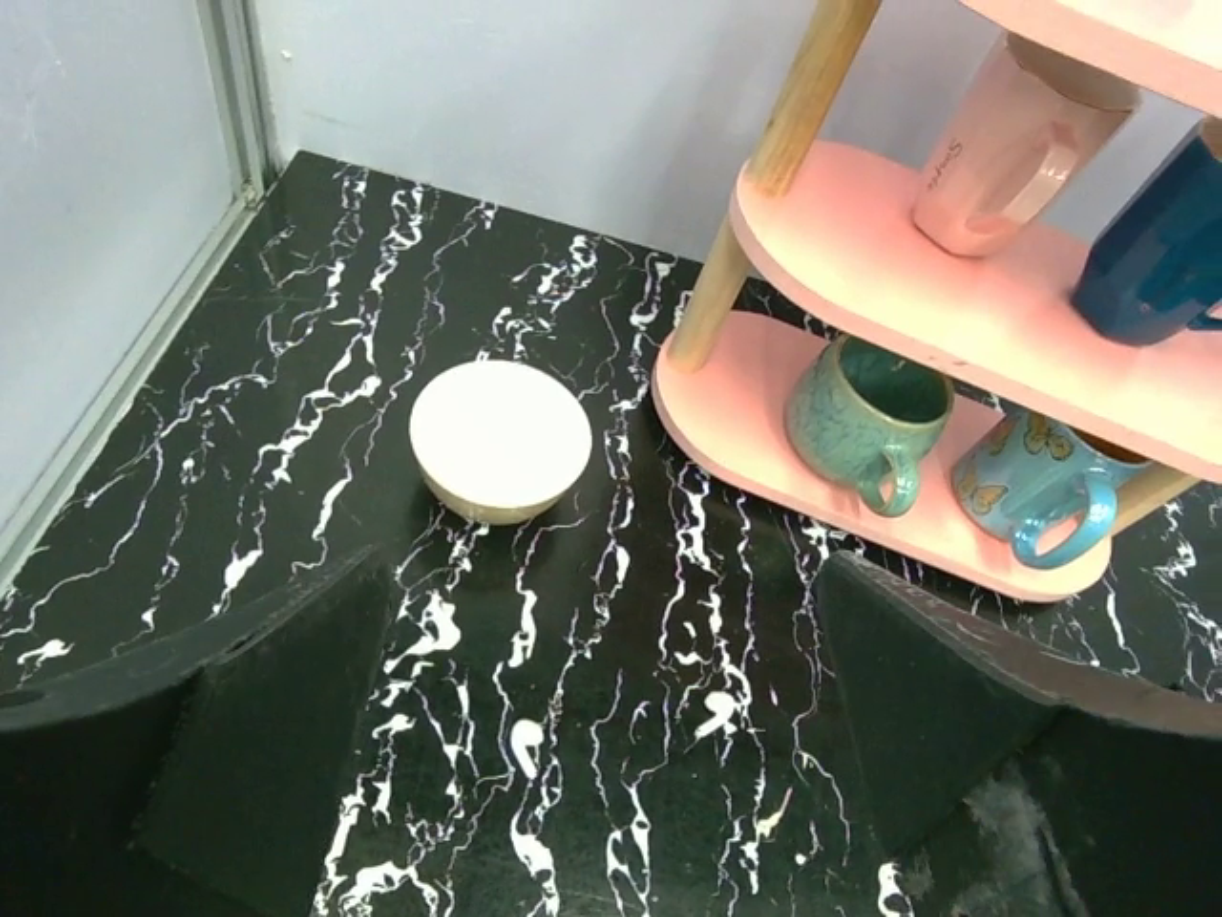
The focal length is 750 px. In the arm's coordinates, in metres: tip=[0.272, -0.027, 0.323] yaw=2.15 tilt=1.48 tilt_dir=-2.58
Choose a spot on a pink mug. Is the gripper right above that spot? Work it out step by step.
Pink mug: at (1003, 161)
Going straight down, the gripper lands at: (474, 823)
Offset right in the image ≈ 0.229 m
Offset up in the image ≈ 0.299 m
Image right, in the arm's axes = (cos(yaw), sin(yaw)) = (cos(2.15), sin(2.15)) = (-0.547, 0.837)
Image up, in the arm's axes = (-sin(yaw), cos(yaw)) = (-0.837, -0.547)
Move = offset right × image right + offset up × image up = 0.229 × (-0.547, 0.837) + 0.299 × (-0.837, -0.547) = (-0.376, 0.028) m
New position = tip + move = (0.272, -0.027) + (-0.376, 0.028) = (-0.104, 0.001) m
Length of the move = √((-0.376)² + 0.028²) = 0.377 m
Lined up (within 0.02 m)? 0.377 ≥ 0.02, so no
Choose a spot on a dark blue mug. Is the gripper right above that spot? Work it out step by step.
Dark blue mug: at (1156, 258)
Going straight down, the gripper lands at: (474, 823)
Offset right in the image ≈ 0.328 m
Offset up in the image ≈ 0.266 m
Image right, in the arm's axes = (cos(yaw), sin(yaw)) = (cos(2.15), sin(2.15)) = (-0.547, 0.837)
Image up, in the arm's axes = (-sin(yaw), cos(yaw)) = (-0.837, -0.547)
Move = offset right × image right + offset up × image up = 0.328 × (-0.547, 0.837) + 0.266 × (-0.837, -0.547) = (-0.402, 0.129) m
New position = tip + move = (0.272, -0.027) + (-0.402, 0.129) = (-0.130, 0.102) m
Length of the move = √((-0.402)² + 0.129²) = 0.422 m
Lined up (within 0.02 m)? 0.422 ≥ 0.02, so no
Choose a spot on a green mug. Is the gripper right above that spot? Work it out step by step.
Green mug: at (869, 409)
Going straight down, the gripper lands at: (474, 823)
Offset right in the image ≈ 0.222 m
Offset up in the image ≈ 0.244 m
Image right, in the arm's axes = (cos(yaw), sin(yaw)) = (cos(2.15), sin(2.15)) = (-0.547, 0.837)
Image up, in the arm's axes = (-sin(yaw), cos(yaw)) = (-0.837, -0.547)
Move = offset right × image right + offset up × image up = 0.222 × (-0.547, 0.837) + 0.244 × (-0.837, -0.547) = (-0.326, 0.052) m
New position = tip + move = (0.272, -0.027) + (-0.326, 0.052) = (-0.054, 0.025) m
Length of the move = √((-0.326)² + 0.052²) = 0.330 m
Lined up (within 0.02 m)? 0.330 ≥ 0.02, so no
